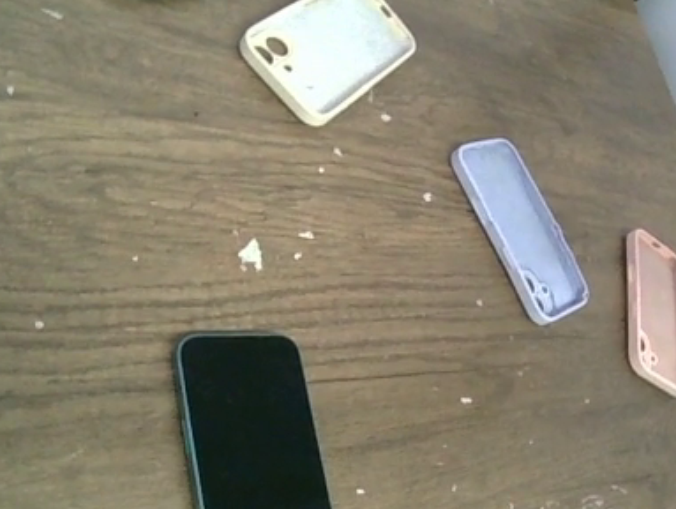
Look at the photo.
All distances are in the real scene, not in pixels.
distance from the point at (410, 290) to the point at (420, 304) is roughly 0.012m
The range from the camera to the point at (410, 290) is 0.457m.
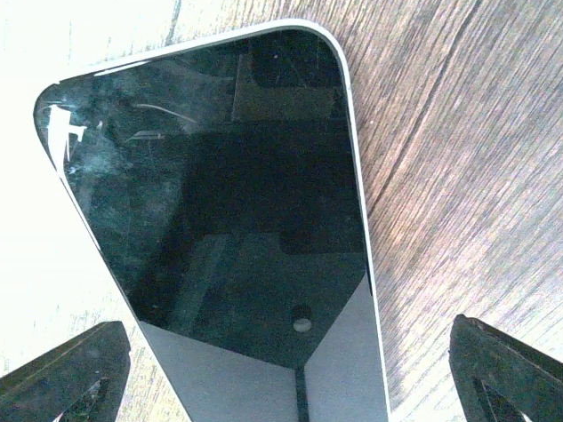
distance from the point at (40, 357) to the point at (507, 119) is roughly 0.118m
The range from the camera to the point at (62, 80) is 0.076m.
